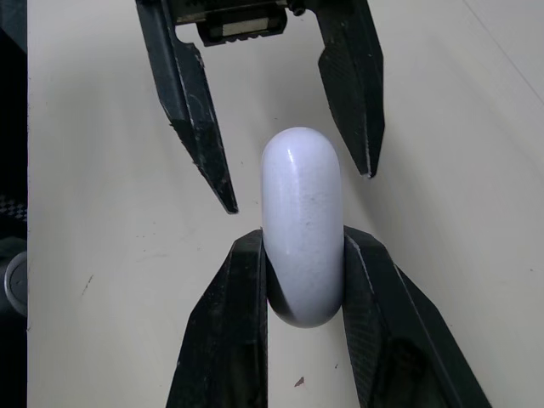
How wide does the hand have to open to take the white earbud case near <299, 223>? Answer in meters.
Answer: 0.019 meters
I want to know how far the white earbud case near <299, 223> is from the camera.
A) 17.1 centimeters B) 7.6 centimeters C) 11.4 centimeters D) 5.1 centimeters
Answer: B
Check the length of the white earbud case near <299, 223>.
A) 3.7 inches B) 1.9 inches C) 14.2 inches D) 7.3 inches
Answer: B
